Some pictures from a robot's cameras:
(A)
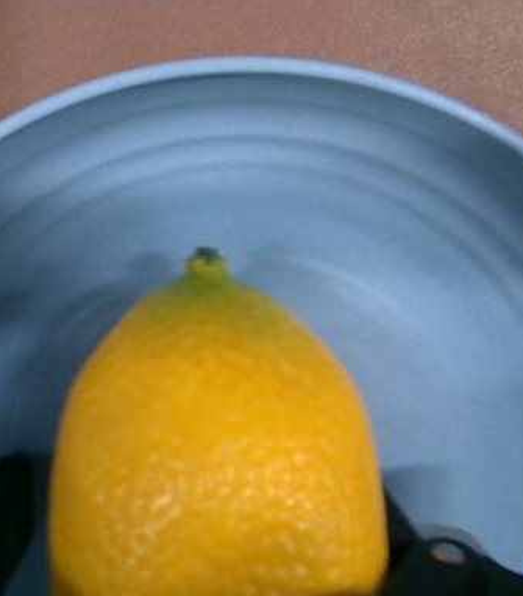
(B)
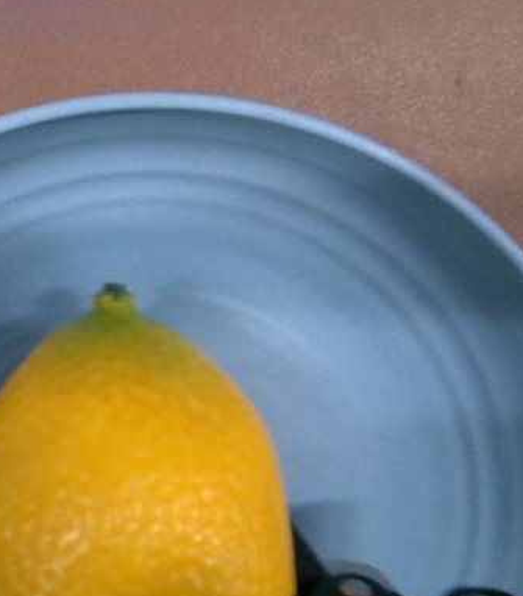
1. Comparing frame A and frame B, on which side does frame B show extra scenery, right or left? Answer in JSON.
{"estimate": "right"}
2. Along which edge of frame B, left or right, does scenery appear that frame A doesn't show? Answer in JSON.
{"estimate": "right"}
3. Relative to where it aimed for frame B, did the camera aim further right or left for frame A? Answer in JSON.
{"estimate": "left"}
